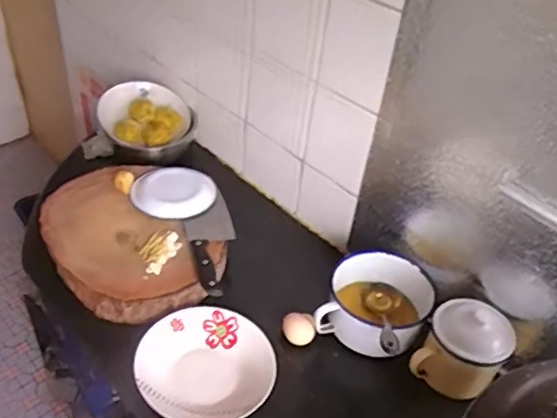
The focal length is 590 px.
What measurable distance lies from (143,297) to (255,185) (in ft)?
1.253

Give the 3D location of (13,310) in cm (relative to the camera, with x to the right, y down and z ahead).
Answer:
(-86.0, 32.8, 180.6)

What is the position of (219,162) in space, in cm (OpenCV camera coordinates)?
(-12.9, -10.0, 126.8)

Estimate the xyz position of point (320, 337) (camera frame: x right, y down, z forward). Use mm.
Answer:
(61, 196, 909)

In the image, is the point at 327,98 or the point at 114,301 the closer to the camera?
the point at 114,301

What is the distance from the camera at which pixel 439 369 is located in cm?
84.8

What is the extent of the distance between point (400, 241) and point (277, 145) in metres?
0.283

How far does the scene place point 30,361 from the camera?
162.6cm

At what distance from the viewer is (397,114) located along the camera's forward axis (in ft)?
2.810

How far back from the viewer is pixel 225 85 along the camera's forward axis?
5.012 ft

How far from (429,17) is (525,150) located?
194 millimetres

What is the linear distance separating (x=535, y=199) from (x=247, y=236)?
1.831ft

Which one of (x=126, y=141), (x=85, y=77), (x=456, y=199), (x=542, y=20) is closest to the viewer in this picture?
(x=542, y=20)

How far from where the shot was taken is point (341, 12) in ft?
2.946

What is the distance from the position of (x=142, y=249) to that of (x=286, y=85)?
0.356 metres

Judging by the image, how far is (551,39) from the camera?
661mm

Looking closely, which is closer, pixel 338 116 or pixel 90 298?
pixel 90 298

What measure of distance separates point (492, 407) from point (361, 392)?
0.960 feet

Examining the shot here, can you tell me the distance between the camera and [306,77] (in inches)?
37.34

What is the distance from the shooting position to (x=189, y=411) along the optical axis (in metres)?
0.763

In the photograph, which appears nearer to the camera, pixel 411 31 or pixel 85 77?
pixel 411 31

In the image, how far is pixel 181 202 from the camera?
3.280 ft

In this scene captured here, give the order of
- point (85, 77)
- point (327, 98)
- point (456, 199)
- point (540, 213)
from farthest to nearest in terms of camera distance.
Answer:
point (85, 77) > point (327, 98) > point (456, 199) > point (540, 213)
